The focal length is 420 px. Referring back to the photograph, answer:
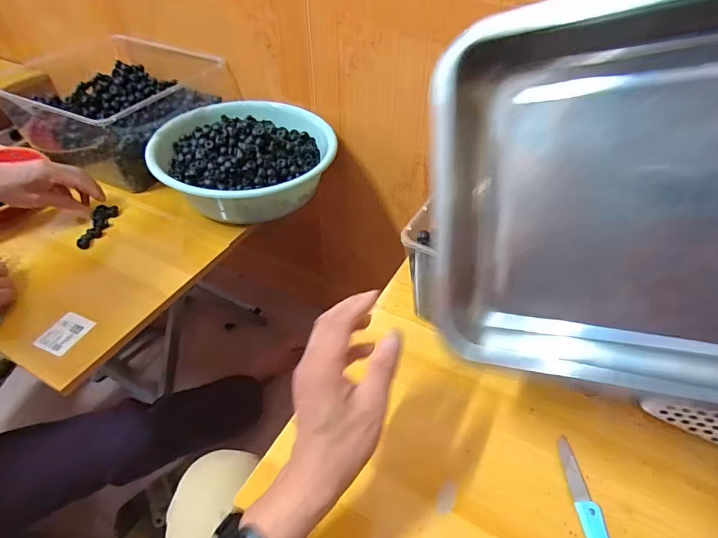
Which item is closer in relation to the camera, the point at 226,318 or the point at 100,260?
the point at 100,260

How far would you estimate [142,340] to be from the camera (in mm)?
1103

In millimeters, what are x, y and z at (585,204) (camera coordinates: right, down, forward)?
(175, -49, 324)

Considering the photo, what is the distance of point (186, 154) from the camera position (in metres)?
0.719

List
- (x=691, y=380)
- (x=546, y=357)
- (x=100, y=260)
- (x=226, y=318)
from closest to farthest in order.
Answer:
(x=691, y=380), (x=546, y=357), (x=100, y=260), (x=226, y=318)

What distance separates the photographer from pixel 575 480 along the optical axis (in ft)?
1.390

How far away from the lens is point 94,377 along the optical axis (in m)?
1.010

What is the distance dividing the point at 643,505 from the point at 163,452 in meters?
0.708

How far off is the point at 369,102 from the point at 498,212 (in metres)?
0.474

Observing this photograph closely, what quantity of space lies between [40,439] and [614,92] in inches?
31.07

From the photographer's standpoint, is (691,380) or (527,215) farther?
(527,215)

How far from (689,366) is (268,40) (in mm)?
797

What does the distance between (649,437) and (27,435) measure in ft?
2.671

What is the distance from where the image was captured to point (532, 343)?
0.335m

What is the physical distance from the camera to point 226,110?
0.831m

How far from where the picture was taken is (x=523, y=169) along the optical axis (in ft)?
1.084

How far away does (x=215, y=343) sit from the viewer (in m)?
1.245

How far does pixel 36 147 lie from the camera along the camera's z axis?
2.822ft

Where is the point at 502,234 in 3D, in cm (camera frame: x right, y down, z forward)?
(11.7, -2.8, 34.3)

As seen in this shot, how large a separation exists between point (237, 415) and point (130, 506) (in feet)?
0.832

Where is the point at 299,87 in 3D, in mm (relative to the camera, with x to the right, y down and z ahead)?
(-108, -331, 804)

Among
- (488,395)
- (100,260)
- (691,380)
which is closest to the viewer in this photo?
(691,380)

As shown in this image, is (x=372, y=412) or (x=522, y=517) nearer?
(x=372, y=412)
